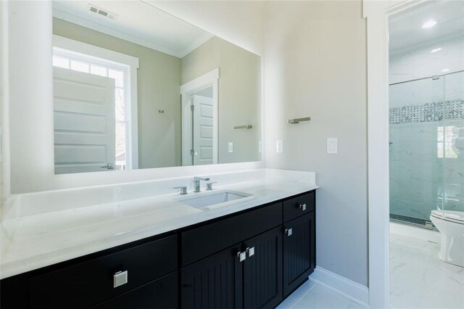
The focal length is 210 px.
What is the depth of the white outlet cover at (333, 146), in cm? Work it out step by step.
Opposite edges: (332, 137), (332, 154)
Physical size ≈ 13.0 cm
Size in the image = 154 - 137 = 17 px
Depth = focal length × physical size / size in the image = 210 × 13.0 / 17 = 160.6 cm
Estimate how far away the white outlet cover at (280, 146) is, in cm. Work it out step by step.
Opposite edges: (279, 139), (279, 153)
Physical size ≈ 13.3 cm
Size in the image = 153 - 139 = 14 px
Depth = focal length × physical size / size in the image = 210 × 13.3 / 14 = 199.5 cm
